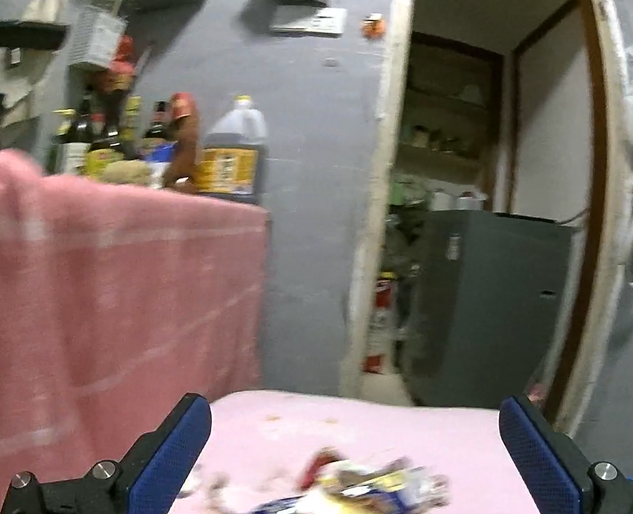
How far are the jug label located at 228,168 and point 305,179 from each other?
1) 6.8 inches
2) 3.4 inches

1)

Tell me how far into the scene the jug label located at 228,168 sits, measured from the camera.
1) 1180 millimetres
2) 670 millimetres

2)

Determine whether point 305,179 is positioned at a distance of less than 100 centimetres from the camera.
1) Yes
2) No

1)

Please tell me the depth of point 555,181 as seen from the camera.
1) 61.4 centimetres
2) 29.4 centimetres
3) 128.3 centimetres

3)

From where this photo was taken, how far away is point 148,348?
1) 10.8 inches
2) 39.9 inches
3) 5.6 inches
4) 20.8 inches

1)

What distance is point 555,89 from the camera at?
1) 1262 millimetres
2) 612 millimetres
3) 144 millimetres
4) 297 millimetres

1)

